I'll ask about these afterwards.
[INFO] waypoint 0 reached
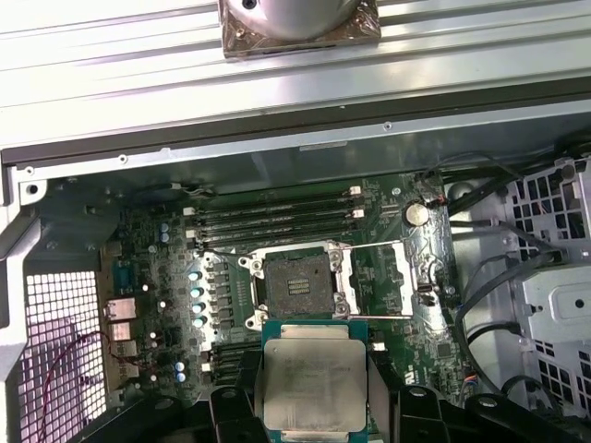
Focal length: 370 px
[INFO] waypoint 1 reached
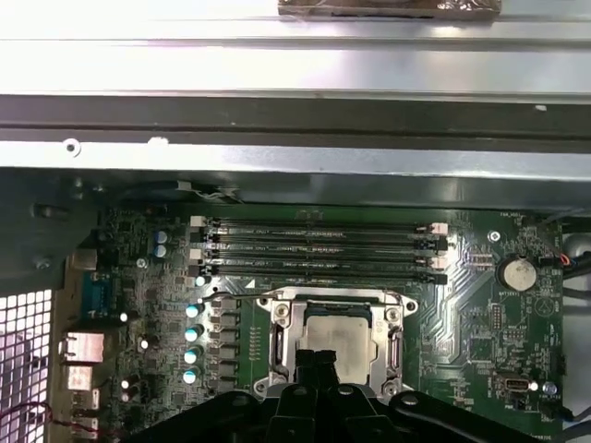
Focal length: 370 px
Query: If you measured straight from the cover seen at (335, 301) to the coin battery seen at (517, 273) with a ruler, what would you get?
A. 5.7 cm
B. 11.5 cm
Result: B. 11.5 cm
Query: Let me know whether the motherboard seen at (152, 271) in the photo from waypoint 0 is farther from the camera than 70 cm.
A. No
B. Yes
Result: A. No
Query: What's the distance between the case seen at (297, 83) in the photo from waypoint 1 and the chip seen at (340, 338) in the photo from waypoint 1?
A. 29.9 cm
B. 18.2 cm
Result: B. 18.2 cm
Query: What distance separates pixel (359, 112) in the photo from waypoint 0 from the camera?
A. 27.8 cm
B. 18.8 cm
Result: B. 18.8 cm
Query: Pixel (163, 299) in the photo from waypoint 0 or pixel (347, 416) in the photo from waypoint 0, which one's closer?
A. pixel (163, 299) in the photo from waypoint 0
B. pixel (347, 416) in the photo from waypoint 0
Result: B. pixel (347, 416) in the photo from waypoint 0
